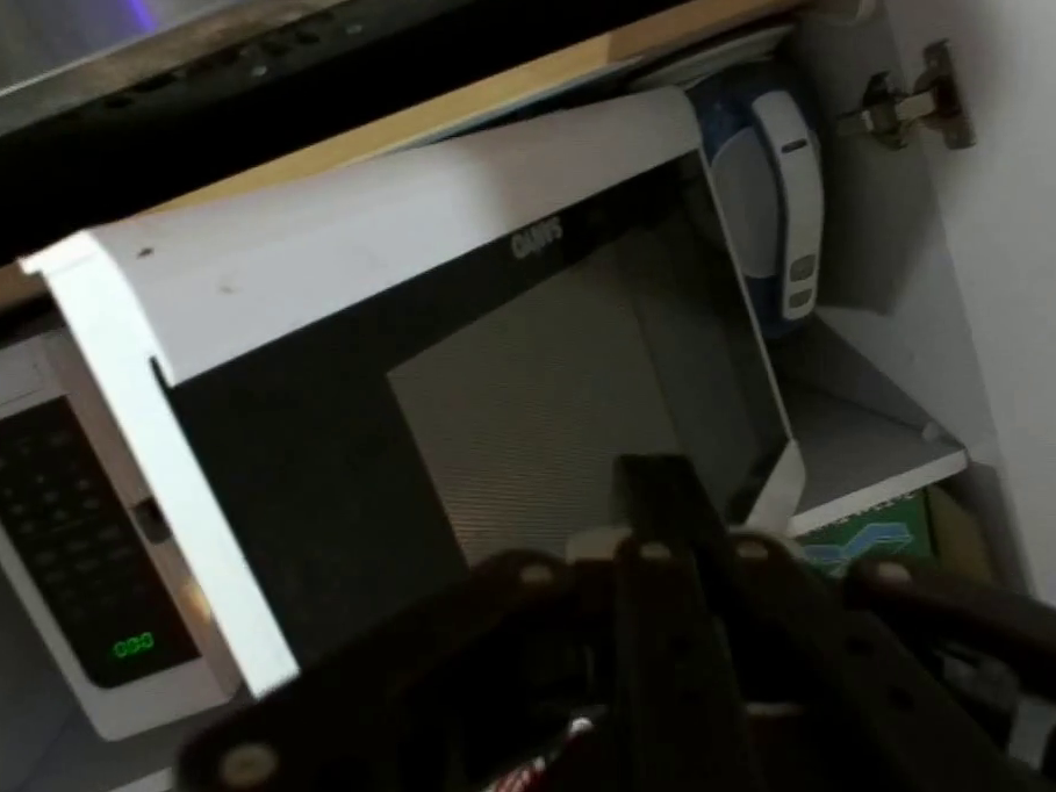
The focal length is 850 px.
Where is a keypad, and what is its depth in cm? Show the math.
Location: (31, 456)
Edges: (8, 417), (149, 673)
Size in pixels = √((149 - 8)² + (673 - 417)²) = 292 px
True size ≈ 19.5 cm
Distance = focal length × true size / size in pixels = 850 × 19.5 / 292 = 56.8 cm
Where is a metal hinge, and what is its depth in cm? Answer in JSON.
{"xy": [893, 108], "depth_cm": 54.3}
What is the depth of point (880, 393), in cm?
72.6
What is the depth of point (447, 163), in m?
0.324
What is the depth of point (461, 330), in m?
0.316
